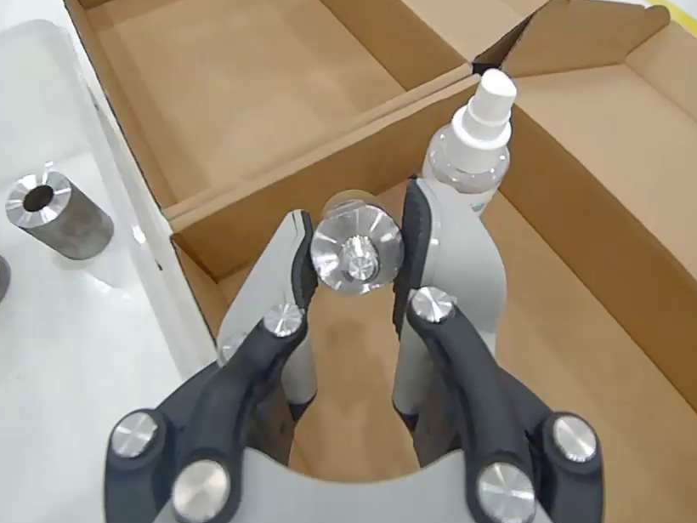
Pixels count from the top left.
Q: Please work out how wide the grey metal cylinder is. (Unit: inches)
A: 1.5in or so.
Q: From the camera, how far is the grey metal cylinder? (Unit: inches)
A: It's roughly 9.1in from the lens.
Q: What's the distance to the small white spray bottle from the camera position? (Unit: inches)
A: Roughly 7.0in.
